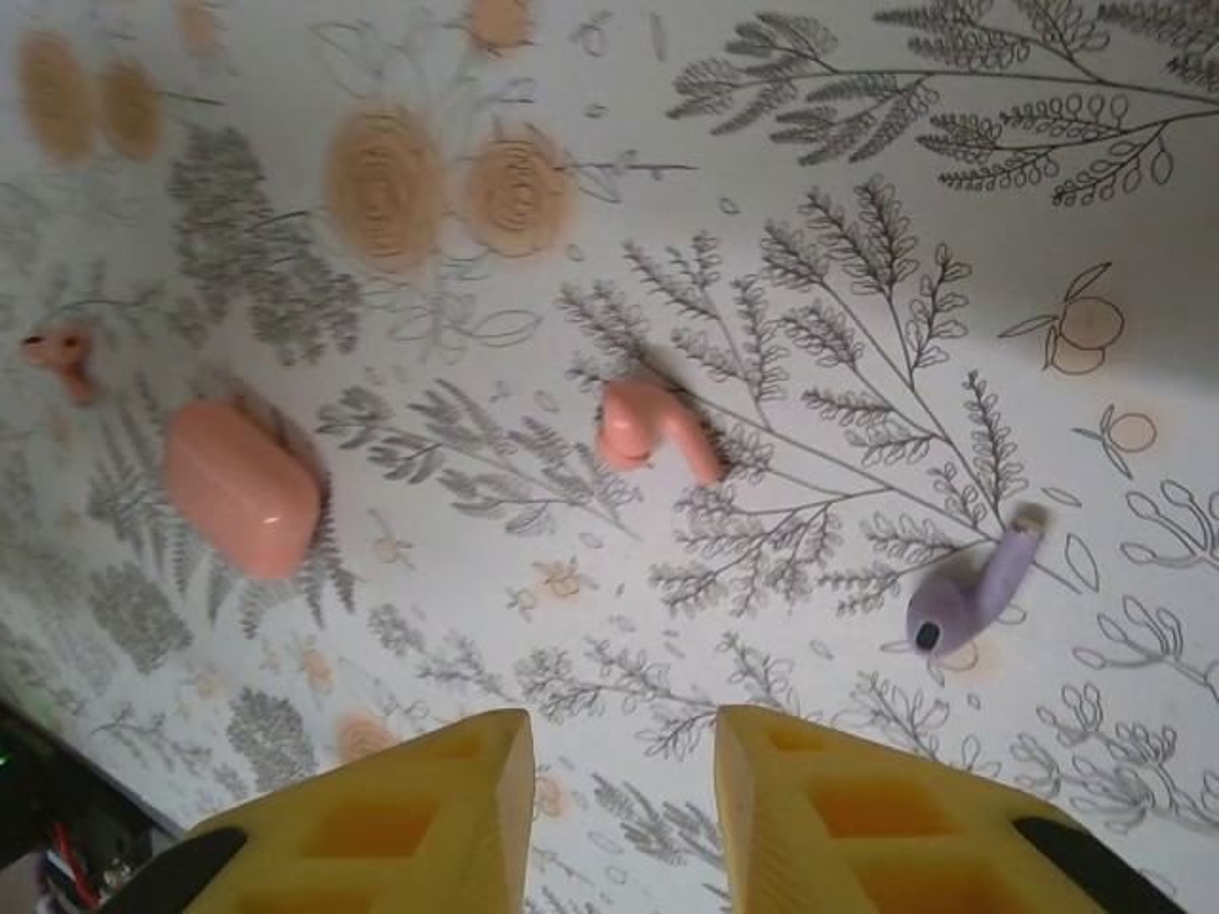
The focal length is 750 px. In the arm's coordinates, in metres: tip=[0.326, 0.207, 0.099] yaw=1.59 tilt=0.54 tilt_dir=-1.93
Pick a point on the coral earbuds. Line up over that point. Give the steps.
Coral earbuds: at (650, 429)
Going straight down, the gripper lands at: (800, 536)
Error right in the image ≈ -0.031 m
Error up in the image ≈ 0.024 m
Image right, in the arm's axes = (cos(yaw), sin(yaw)) = (cos(1.59), sin(1.59)) = (-0.019, 1.000)
Image up, in the arm's axes = (-sin(yaw), cos(yaw)) = (-1.000, -0.019)
Move = error right × image right + error up × image up = -0.031 × (-0.019, 1.000) + 0.024 × (-1.000, -0.019) = (-0.023, -0.031) m
Goal = tip + move = (0.326, 0.207) + (-0.023, -0.031) = (0.303, 0.176) m
Distance to move = √((-0.023)² + (-0.031)²) = 0.039 m
Already lined up (within 0.02 m)? 0.039 ≥ 0.02, so no
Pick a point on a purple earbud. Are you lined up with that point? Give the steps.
Purple earbud: at (972, 589)
Going straight down, the gripper lands at: (800, 536)
Error right in the image ≈ 0.035 m
Error up in the image ≈ -0.006 m
Image right, in the arm's axes = (cos(yaw), sin(yaw)) = (cos(1.59), sin(1.59)) = (-0.019, 1.000)
Image up, in the arm's axes = (-sin(yaw), cos(yaw)) = (-1.000, -0.019)
Move = error right × image right + error up × image up = 0.035 × (-0.019, 1.000) + (-0.006) × (-1.000, -0.019) = (0.005, 0.035) m
Goal = tip + move = (0.326, 0.207) + (0.005, 0.035) = (0.331, 0.242) m
Distance to move = √(0.005² + 0.035²) = 0.035 m
Lined up (within 0.02 m)? 0.035 ≥ 0.02, so no
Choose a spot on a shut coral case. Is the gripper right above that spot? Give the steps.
Shut coral case: at (242, 486)
Going straight down, the gripper lands at: (800, 536)
Error right in the image ≈ -0.162 m
Error up in the image ≈ -0.003 m
Image right, in the arm's axes = (cos(yaw), sin(yaw)) = (cos(1.59), sin(1.59)) = (-0.019, 1.000)
Image up, in the arm's axes = (-sin(yaw), cos(yaw)) = (-1.000, -0.019)
Move = error right × image right + error up × image up = -0.162 × (-0.019, 1.000) + (-0.003) × (-1.000, -0.019) = (0.006, -0.162) m
Goal = tip + move = (0.326, 0.207) + (0.006, -0.162) = (0.332, 0.045) m
Distance to move = √(0.006² + (-0.162)²) = 0.162 m
Lined up (within 0.02 m)? 0.162 ≥ 0.02, so no
